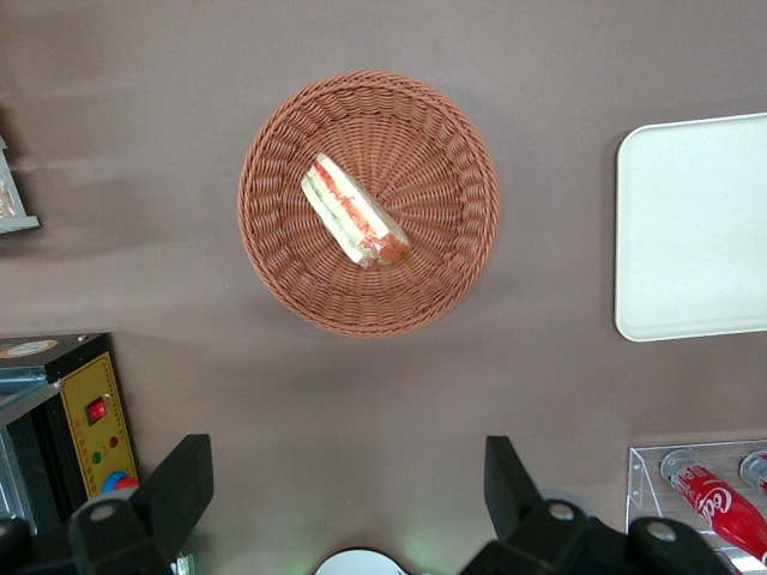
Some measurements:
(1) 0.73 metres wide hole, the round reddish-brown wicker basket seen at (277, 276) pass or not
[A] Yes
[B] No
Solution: A
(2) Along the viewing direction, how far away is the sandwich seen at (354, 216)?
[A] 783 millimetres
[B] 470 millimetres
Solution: B
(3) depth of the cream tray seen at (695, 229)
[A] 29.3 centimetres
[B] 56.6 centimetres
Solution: B
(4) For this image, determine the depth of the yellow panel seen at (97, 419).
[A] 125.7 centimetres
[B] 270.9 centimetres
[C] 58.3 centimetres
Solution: C
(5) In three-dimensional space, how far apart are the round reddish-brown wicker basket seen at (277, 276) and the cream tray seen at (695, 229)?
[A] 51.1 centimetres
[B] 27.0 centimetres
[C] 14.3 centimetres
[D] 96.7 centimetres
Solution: A
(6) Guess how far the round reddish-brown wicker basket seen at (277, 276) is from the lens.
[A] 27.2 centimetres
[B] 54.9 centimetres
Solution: B
